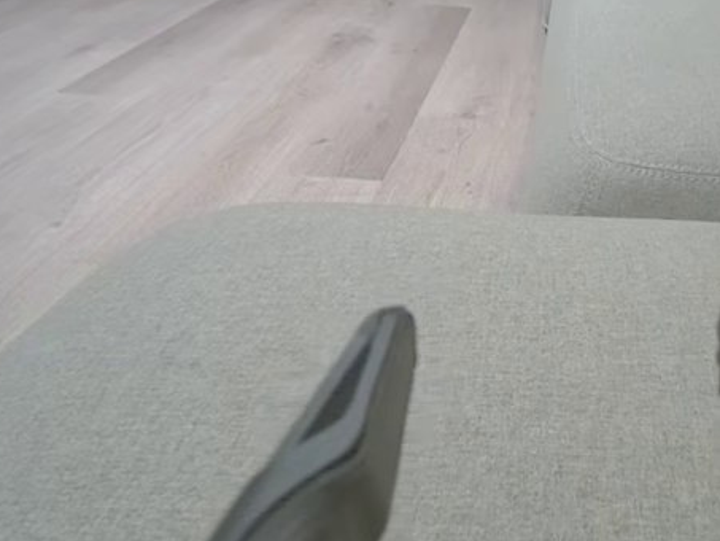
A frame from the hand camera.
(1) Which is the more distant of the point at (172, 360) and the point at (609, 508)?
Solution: The point at (172, 360).
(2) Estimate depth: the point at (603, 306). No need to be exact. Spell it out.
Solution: Thirty-four centimetres.
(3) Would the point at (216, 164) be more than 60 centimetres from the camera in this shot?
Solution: Yes.
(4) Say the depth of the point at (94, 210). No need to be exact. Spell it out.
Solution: One hundred twenty-nine centimetres.
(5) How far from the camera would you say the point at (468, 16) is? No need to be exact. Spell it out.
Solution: Two hundred twenty-four centimetres.
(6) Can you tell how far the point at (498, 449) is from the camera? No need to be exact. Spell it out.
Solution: Twenty-seven centimetres.
